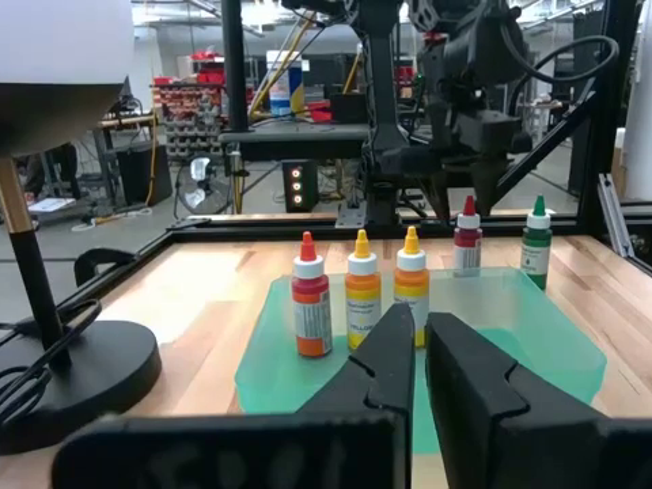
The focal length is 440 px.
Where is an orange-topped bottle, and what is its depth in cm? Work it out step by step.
Location: (311, 294)
Opposite edges: (293, 296), (328, 293)
Apparent size = √((328 - 293)² + (296 - 293)²) = 35 px
Actual size ≈ 3.4 cm
Depth = focal length · actual size / apparent size = 440 · 3.4 / 35 = 42.7 cm
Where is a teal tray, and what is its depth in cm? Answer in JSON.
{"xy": [501, 304], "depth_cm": 49.2}
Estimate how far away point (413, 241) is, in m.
0.435
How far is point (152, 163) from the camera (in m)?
4.087
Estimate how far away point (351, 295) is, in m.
0.444
